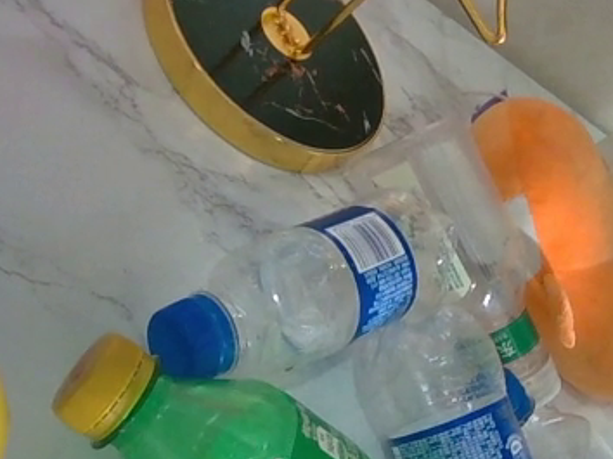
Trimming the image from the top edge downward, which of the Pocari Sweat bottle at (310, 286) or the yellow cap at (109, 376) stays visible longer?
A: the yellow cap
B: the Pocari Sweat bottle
A

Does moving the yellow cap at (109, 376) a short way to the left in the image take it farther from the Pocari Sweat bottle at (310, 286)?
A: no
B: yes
B

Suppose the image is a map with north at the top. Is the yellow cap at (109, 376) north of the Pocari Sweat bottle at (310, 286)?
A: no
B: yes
A

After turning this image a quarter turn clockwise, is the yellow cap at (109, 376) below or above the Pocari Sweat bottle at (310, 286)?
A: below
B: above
B

